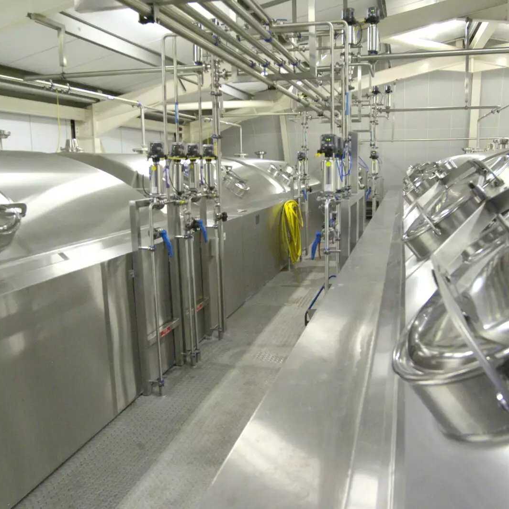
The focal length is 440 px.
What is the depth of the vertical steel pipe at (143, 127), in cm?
363.5
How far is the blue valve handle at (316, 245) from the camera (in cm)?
314.5
